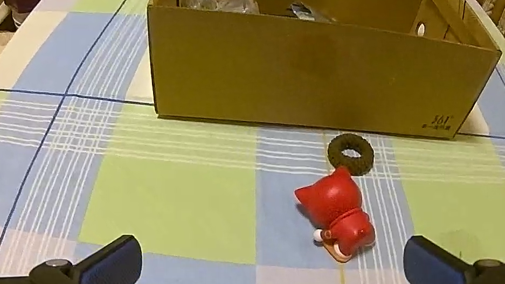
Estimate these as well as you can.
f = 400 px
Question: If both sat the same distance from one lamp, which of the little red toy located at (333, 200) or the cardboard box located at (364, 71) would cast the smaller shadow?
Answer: The little red toy.

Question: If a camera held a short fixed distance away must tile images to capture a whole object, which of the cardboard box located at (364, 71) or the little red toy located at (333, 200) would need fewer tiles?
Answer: The little red toy.

